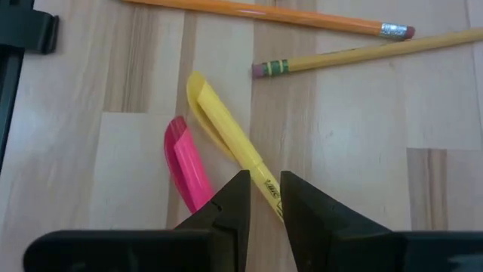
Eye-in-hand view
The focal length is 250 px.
Which horizontal direction does the pink highlighter at (183,159) take toward the yellow pencil at (282,66) in this image, right or left?
Right.
Say the robot moves its gripper 5 cm forward in the direction it's pointing. Would the fingertips end up short of where they'd be level with the pink highlighter at (183,159)?
No.
Is the straight-line distance from the robot's fingertips to the yellow highlighter at (213,116) more than 9 cm?
No.
Given that the pink highlighter at (183,159) won't move, must the orange pencil at (264,12) go left or right to reach it?
Left.
On the screen, which way vertically is the pink highlighter at (183,159) from the yellow highlighter at (213,116)? Up or down?
Down.
